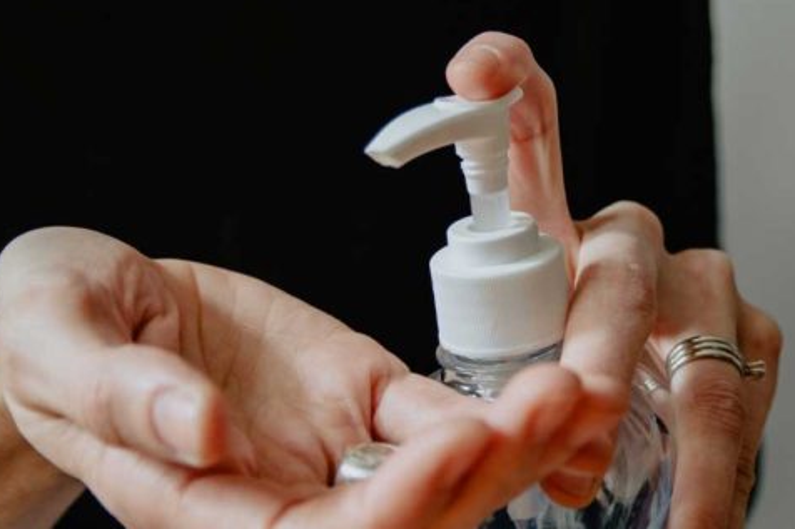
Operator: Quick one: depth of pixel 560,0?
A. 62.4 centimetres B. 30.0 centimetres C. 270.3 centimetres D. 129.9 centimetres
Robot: A.
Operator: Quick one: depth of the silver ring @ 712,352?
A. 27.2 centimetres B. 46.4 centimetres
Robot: B.
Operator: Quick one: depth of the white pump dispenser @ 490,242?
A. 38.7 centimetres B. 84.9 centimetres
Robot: A.
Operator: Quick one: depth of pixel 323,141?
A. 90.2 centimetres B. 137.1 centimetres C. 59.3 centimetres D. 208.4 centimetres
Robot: C.
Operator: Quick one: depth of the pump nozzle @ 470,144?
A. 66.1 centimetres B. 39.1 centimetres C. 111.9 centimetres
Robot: B.
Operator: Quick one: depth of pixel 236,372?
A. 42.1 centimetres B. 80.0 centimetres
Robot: A.
